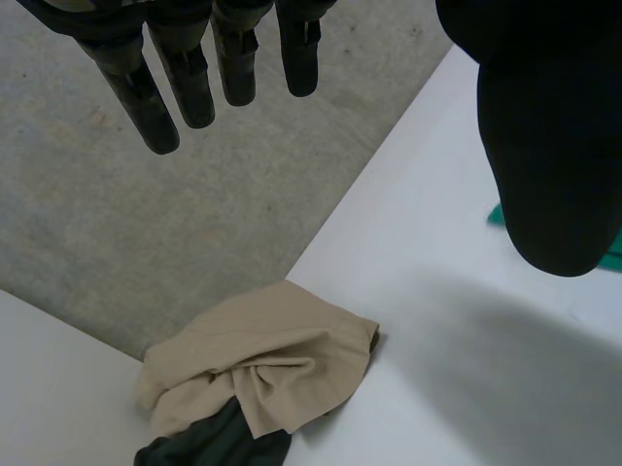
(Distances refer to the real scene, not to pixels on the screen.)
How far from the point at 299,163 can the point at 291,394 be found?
1.502ft

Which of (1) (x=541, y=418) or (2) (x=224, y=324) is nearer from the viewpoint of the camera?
(1) (x=541, y=418)

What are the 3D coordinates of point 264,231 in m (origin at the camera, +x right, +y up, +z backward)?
(-0.086, 0.009, -0.700)

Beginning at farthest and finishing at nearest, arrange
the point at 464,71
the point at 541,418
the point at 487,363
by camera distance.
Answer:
the point at 464,71
the point at 487,363
the point at 541,418

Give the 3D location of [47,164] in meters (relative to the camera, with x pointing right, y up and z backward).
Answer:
(-0.420, 0.114, -0.599)

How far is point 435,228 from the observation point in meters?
0.387

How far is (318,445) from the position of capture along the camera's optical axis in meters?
0.336

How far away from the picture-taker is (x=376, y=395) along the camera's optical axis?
0.314m

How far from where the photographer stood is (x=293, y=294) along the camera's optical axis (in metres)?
0.455

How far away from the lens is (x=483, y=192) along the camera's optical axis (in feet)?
1.171

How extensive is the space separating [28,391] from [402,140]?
0.641m

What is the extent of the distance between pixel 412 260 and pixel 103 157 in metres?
0.520

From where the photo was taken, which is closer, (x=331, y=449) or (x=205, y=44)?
(x=331, y=449)

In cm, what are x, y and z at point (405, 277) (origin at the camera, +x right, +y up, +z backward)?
(9.3, -4.1, -38.1)

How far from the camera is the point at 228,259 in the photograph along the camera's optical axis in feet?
2.279

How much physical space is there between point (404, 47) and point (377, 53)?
5.6 centimetres

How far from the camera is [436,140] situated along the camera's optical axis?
510 mm

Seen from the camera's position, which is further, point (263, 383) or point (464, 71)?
point (464, 71)

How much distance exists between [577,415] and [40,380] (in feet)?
1.979

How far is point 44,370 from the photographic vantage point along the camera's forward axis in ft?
1.736

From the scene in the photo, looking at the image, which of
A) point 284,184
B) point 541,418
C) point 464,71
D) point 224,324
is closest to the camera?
point 541,418

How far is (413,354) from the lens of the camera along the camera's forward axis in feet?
1.007

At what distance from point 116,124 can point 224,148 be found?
0.173 m
